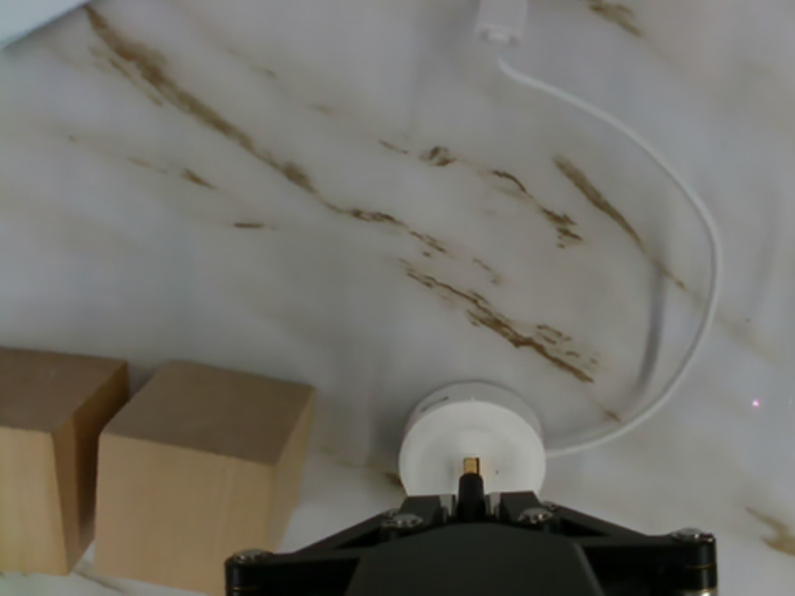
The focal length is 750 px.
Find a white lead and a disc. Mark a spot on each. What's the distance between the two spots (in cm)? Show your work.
White lead: pixel (716, 283), depth ≈ 29.0 cm
Disc: pixel (471, 434), depth ≈ 29.4 cm
Offset across the image ≈ 11.2 cm
Depth offset = 29.4 - 29.0 = 0.4 cm
Distance = √(offset across the image² + depth offset²) = √(11.2² + 0.4²) = 11.2 cm
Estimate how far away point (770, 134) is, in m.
0.271
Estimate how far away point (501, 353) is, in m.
0.304
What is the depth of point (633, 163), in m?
0.275
